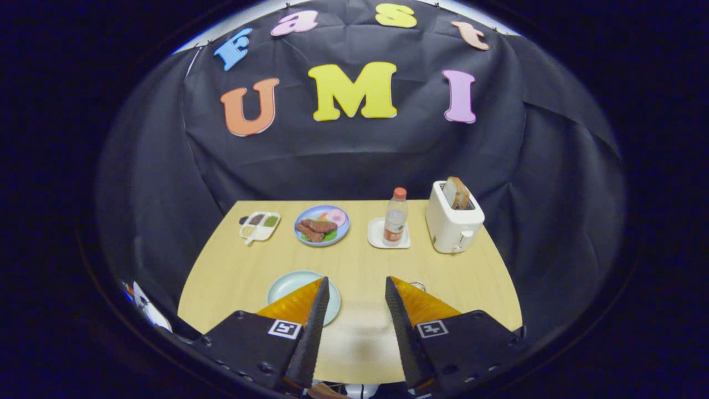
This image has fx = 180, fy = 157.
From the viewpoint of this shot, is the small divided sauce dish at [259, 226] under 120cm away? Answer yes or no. Yes
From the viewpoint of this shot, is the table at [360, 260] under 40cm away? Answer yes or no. No
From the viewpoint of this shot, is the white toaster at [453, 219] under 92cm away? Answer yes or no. Yes
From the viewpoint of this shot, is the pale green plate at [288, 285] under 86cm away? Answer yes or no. Yes
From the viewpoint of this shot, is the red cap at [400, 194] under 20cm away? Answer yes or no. No
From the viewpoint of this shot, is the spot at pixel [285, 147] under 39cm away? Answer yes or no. No
